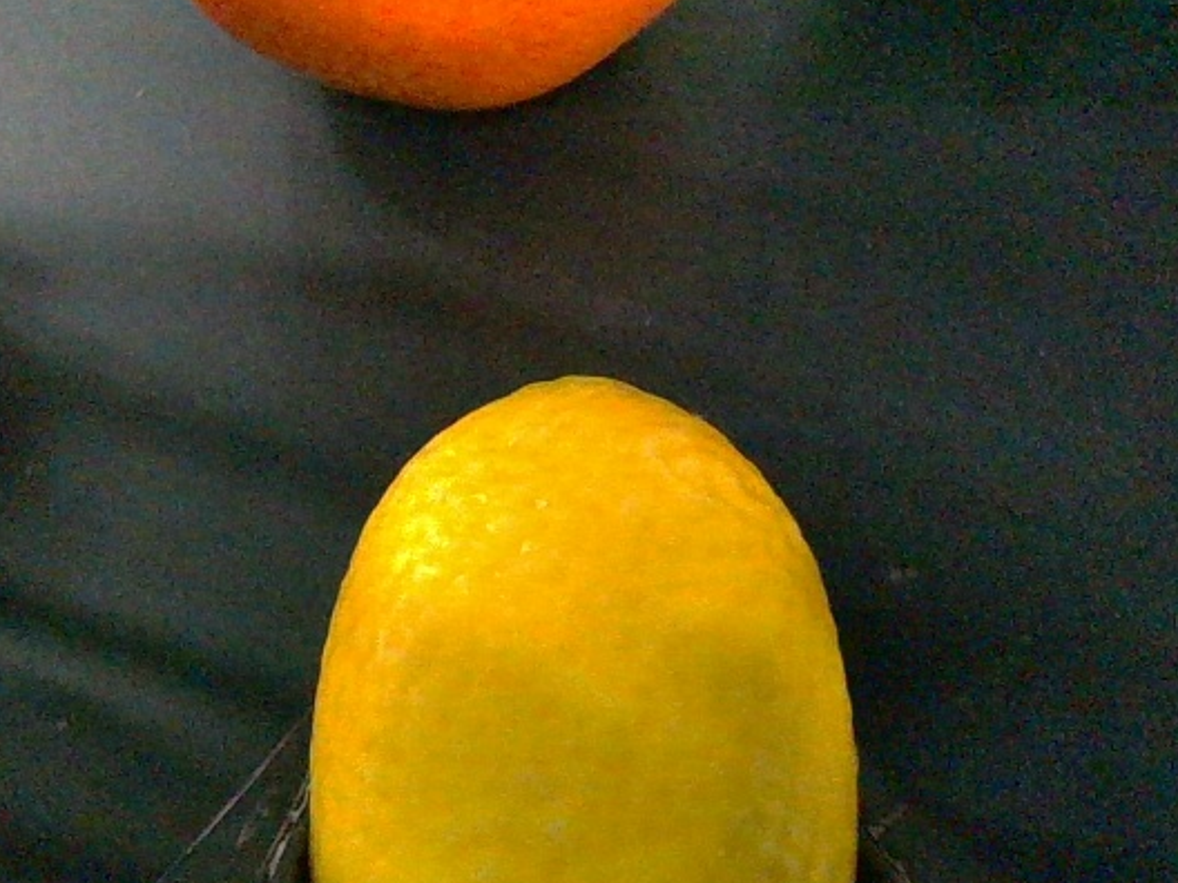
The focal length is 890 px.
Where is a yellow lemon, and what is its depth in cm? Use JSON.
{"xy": [587, 728], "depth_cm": 6.6}
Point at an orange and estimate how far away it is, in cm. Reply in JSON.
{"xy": [436, 30], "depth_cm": 11.5}
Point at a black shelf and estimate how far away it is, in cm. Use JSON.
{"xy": [34, 324], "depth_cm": 16.5}
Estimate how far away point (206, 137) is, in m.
0.171
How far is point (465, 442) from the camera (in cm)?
8.0
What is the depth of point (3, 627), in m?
0.149
